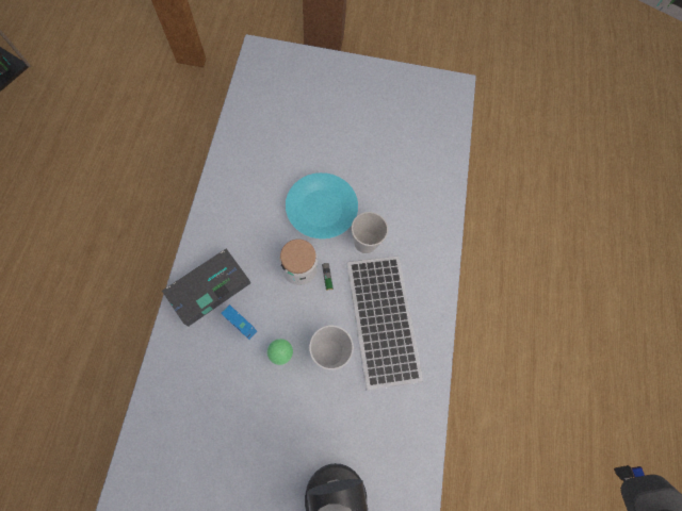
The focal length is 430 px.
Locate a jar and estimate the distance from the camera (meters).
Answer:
(298,262), 0.941 meters

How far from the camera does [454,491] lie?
146.5 centimetres

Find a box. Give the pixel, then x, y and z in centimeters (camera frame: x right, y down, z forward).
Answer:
(206, 287), at (-30.5, 7.4, 97.6)

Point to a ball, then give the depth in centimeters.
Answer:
(279, 351), 92.3 centimeters

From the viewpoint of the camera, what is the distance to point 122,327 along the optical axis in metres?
1.578

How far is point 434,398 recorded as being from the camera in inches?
37.97

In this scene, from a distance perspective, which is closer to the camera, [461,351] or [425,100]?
[425,100]

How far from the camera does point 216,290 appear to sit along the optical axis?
976 mm

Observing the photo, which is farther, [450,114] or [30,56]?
[30,56]

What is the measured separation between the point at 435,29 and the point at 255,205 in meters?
1.584

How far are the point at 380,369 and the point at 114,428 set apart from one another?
1053mm

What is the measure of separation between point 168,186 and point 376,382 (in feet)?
4.153

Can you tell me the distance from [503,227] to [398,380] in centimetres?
107.9

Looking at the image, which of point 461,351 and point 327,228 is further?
point 461,351

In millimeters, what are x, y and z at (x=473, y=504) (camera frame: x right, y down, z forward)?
(448, 840, 1456)

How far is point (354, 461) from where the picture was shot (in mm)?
914

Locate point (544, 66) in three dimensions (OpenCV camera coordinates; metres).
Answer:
(0.983, -0.915, 2.086)

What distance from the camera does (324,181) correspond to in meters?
1.109

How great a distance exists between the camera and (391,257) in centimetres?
105.3

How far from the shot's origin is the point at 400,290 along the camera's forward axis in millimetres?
1024
